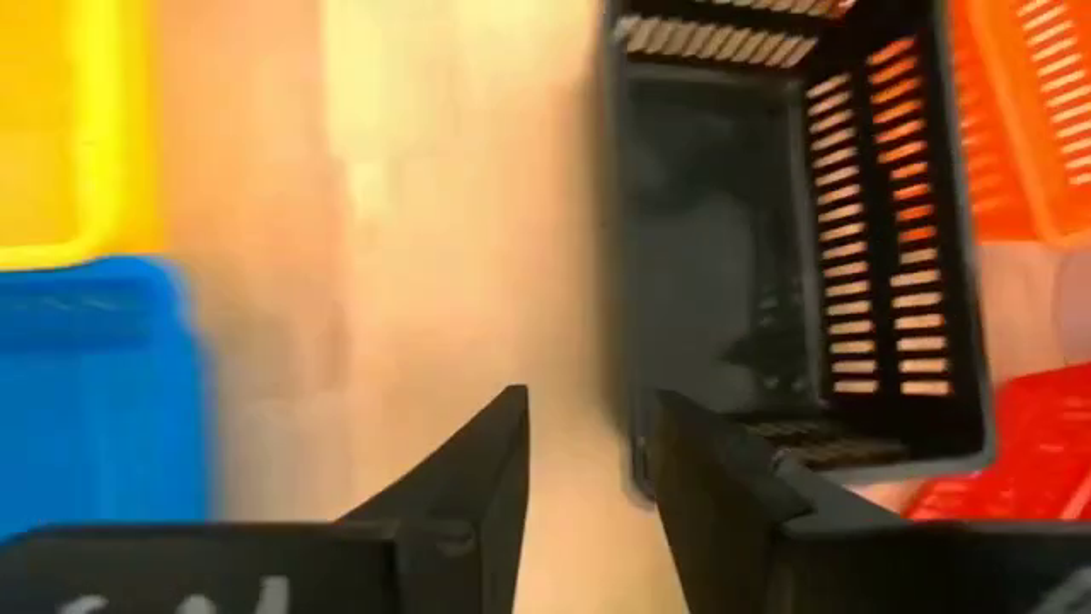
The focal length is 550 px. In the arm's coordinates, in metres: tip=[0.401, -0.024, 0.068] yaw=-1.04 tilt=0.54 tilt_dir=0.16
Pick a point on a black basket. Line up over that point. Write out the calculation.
Black basket: at (793, 244)
Going straight down, the gripper lands at: (522, 398)
Gap right in the image ≈ 0.106 m
Gap up in the image ≈ 0.058 m
Image right, in the arm's axes = (cos(yaw), sin(yaw)) = (cos(-1.04), sin(-1.04)) = (0.506, -0.862)
Image up, in the arm's axes = (-sin(yaw), cos(yaw)) = (0.862, 0.506)
Move = gap right × image right + gap up × image up = 0.106 × (0.506, -0.862) + 0.058 × (0.862, 0.506) = (0.104, -0.062) m
New position = tip + move = (0.401, -0.024) + (0.104, -0.062) = (0.505, -0.086) m
Length of the move = √(0.104² + (-0.062)²) = 0.121 m
Already lined up (within 0.02 m)? 0.121 ≥ 0.02, so no
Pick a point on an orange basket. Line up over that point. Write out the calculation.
Orange basket: at (1001, 86)
Going straight down, the gripper lands at: (522, 398)
Gap right in the image ≈ 0.155 m
Gap up in the image ≈ 0.104 m
Image right, in the arm's axes = (cos(yaw), sin(yaw)) = (cos(-1.04), sin(-1.04)) = (0.506, -0.862)
Image up, in the arm's axes = (-sin(yaw), cos(yaw)) = (0.862, 0.506)
Move = gap right × image right + gap up × image up = 0.155 × (0.506, -0.862) + 0.104 × (0.862, 0.506) = (0.168, -0.081) m
New position = tip + move = (0.401, -0.024) + (0.168, -0.081) = (0.569, -0.105) m
Length of the move = √(0.168² + (-0.081)²) = 0.187 m
Already lined up (within 0.02 m)? 0.187 ≥ 0.02, so no
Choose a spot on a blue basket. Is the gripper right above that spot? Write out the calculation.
Blue basket: at (104, 446)
Going straight down, the gripper lands at: (522, 398)
Gap right in the image ≈ -0.121 m
Gap up in the image ≈ -0.014 m
Image right, in the arm's axes = (cos(yaw), sin(yaw)) = (cos(-1.04), sin(-1.04)) = (0.506, -0.862)
Image up, in the arm's axes = (-sin(yaw), cos(yaw)) = (0.862, 0.506)
Move = gap right × image right + gap up × image up = -0.121 × (0.506, -0.862) + (-0.014) × (0.862, 0.506) = (-0.073, 0.097) m
New position = tip + move = (0.401, -0.024) + (-0.073, 0.097) = (0.328, 0.073) m
Length of the move = √((-0.073)² + 0.097²) = 0.121 m
Lined up (within 0.02 m)? 0.121 ≥ 0.02, so no
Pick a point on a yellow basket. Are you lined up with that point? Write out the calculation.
Yellow basket: at (99, 57)
Going straight down, the gripper lands at: (522, 398)
Gap right in the image ≈ -0.104 m
Gap up in the image ≈ 0.073 m
Image right, in the arm's axes = (cos(yaw), sin(yaw)) = (cos(-1.04), sin(-1.04)) = (0.506, -0.862)
Image up, in the arm's axes = (-sin(yaw), cos(yaw)) = (0.862, 0.506)
Move = gap right × image right + gap up × image up = -0.104 × (0.506, -0.862) + 0.073 × (0.862, 0.506) = (0.010, 0.127) m
New position = tip + move = (0.401, -0.024) + (0.010, 0.127) = (0.411, 0.103) m
Length of the move = √(0.010² + 0.127²) = 0.127 m
Lined up (within 0.02 m)? 0.127 ≥ 0.02, so no
